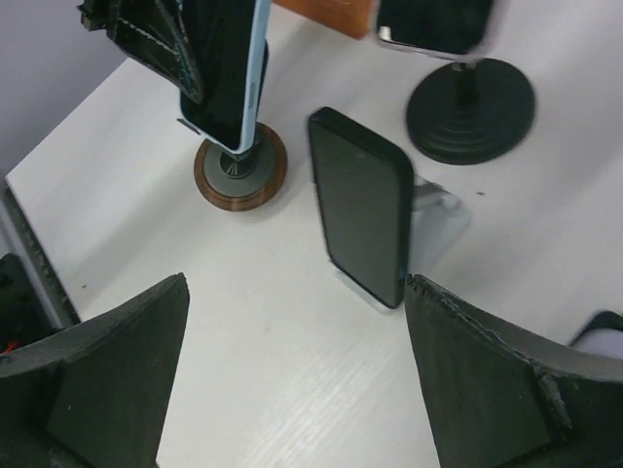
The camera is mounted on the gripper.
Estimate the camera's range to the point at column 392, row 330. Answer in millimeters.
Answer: About 327 mm.
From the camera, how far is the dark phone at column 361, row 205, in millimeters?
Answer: It's roughly 251 mm from the lens.
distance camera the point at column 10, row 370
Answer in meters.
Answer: It's about 0.065 m away.
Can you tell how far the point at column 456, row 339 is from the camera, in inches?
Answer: Estimated at 3.9 in.
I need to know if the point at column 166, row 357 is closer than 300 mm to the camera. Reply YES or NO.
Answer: YES.
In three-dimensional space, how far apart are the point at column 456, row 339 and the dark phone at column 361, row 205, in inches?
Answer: roughly 6.2 in
